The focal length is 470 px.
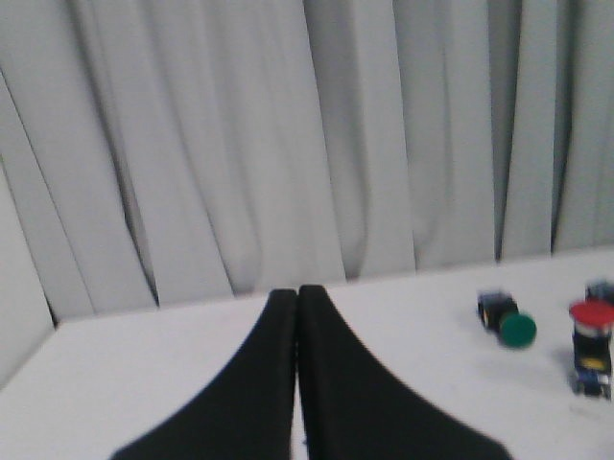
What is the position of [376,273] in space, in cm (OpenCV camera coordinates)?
(10.0, 9.4, 68.0)

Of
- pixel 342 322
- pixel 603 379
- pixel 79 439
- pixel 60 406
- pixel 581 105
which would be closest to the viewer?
pixel 342 322

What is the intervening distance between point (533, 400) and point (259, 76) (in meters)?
0.450

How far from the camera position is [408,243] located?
0.667 m

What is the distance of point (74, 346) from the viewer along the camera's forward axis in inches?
24.39

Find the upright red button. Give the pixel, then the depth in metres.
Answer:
(592, 314), 0.417 metres

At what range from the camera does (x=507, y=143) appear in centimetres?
62.7

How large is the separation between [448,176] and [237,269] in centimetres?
32.2

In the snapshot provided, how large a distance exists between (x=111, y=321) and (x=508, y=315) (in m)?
0.522

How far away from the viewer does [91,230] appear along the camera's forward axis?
2.089 ft

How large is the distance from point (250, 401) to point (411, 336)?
0.496m

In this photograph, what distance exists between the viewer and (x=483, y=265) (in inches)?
26.84

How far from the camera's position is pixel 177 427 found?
0.064m

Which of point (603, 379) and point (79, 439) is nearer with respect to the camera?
point (603, 379)

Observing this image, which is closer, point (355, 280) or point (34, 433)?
point (34, 433)

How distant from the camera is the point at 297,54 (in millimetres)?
570

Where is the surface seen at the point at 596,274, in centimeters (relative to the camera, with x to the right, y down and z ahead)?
(37.9, 8.6, 62.1)

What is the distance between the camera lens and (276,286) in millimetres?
683
